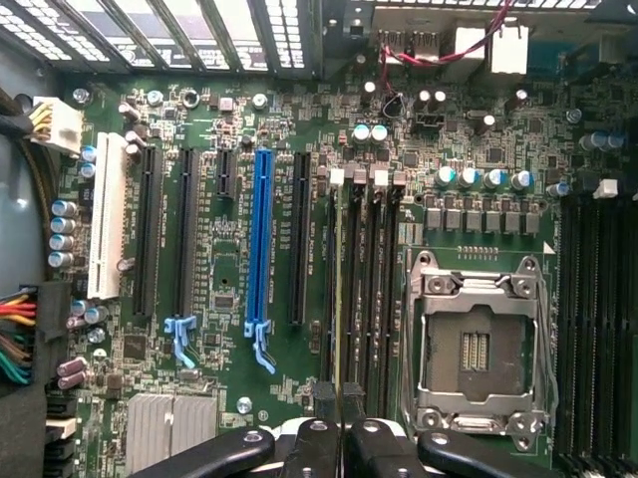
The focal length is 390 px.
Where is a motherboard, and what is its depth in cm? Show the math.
Pixel: (266, 239)
Opposite edges: (61, 277), (612, 268)
Apparent span = √((612 − 61)² + (277 − 268)²) = 551 px
Actual span ≈ 29.9 cm
Distance = focal length × actual span / apparent span = 390 × 29.9 / 551 = 21.2 cm
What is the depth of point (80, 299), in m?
0.211
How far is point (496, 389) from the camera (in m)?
0.206
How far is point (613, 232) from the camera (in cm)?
20.7
